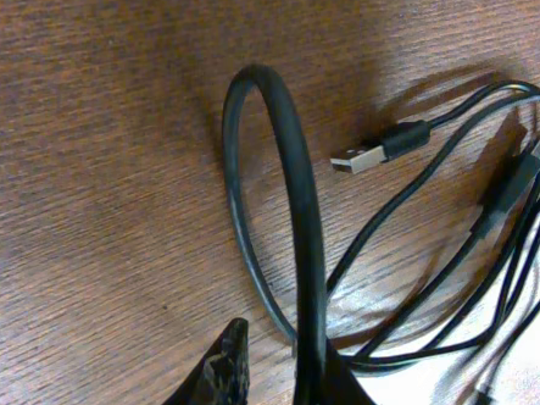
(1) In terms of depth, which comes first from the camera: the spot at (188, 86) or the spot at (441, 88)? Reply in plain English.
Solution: In the depth comparison of the spot at (188, 86) and the spot at (441, 88), the closer one is the spot at (188, 86).
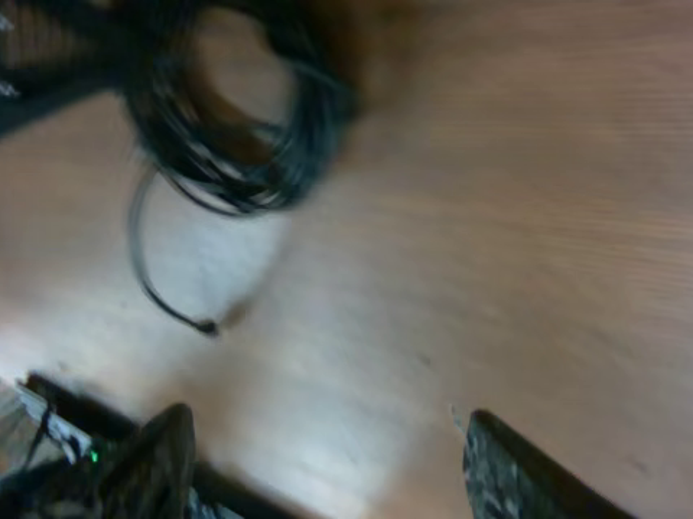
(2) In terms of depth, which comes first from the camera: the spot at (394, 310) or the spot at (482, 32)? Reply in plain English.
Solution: In the depth comparison of the spot at (394, 310) and the spot at (482, 32), the closer one is the spot at (482, 32).
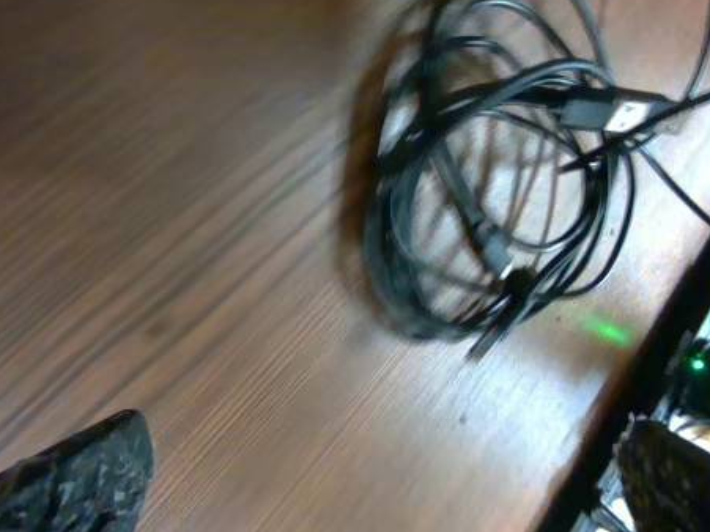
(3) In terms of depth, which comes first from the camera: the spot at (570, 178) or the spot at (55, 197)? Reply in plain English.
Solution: In the depth comparison of the spot at (570, 178) and the spot at (55, 197), the closer one is the spot at (55, 197).
